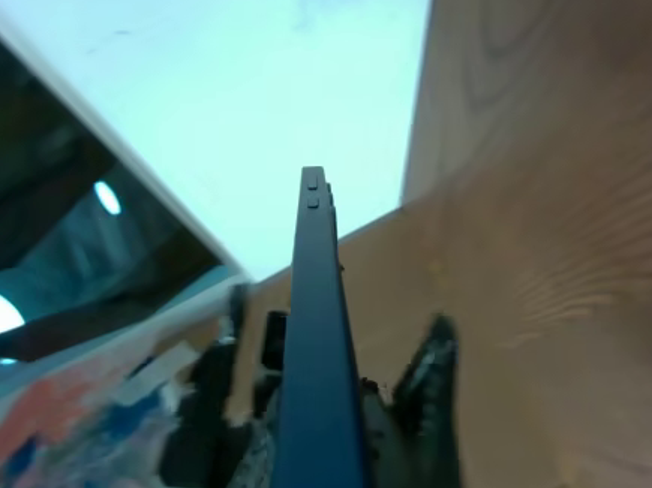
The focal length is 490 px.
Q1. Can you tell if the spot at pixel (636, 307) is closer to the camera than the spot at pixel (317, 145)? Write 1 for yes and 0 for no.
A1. 1

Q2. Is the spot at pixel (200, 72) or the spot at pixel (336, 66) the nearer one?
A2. spot at pixel (200, 72)

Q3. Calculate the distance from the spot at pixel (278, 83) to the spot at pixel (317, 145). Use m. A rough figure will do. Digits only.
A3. 0.16

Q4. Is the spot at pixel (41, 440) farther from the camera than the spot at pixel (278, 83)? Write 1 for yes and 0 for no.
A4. 1

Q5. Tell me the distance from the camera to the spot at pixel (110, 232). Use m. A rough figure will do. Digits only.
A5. 0.94

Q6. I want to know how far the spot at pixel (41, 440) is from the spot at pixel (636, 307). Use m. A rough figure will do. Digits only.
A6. 1.06

